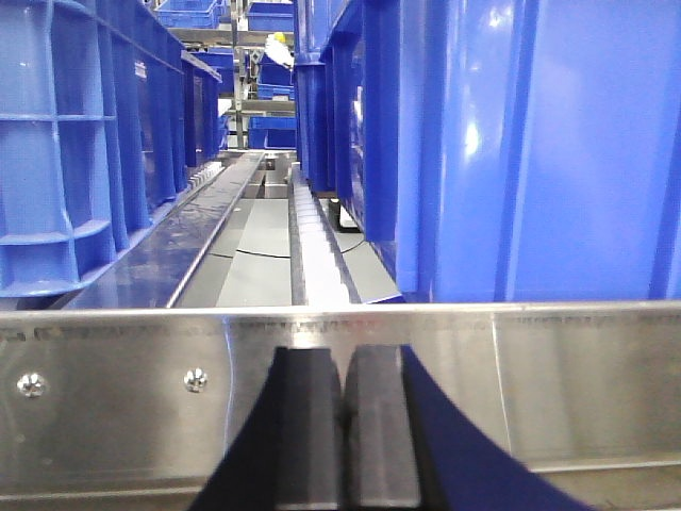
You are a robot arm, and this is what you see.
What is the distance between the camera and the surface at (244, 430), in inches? around 3.3 in
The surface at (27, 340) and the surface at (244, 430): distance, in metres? around 0.166 m
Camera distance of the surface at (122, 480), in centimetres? around 20.2 cm
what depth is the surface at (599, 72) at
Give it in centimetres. around 19.5 cm
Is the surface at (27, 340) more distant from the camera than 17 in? nope
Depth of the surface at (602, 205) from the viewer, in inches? around 8.3 in
